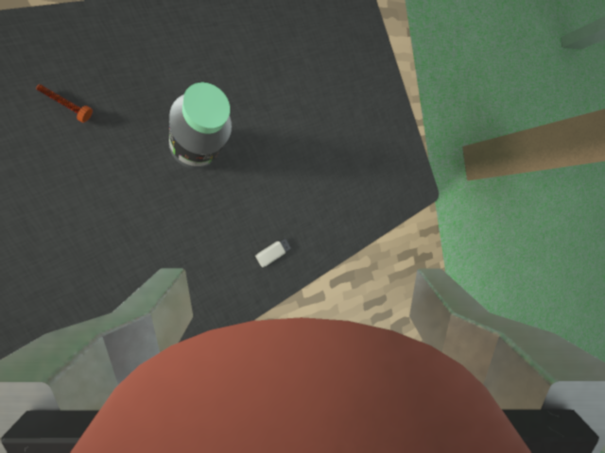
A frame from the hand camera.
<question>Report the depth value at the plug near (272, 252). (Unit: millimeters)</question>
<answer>316 millimeters</answer>
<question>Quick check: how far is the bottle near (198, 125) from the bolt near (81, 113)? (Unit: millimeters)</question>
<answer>130 millimeters</answer>
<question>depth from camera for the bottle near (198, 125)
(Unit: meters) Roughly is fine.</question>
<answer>0.19 meters</answer>
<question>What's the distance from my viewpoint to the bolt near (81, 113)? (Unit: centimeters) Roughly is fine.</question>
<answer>24 centimeters</answer>
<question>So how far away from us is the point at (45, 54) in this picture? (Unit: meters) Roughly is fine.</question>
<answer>0.24 meters</answer>
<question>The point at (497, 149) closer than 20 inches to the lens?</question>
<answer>Nope</answer>
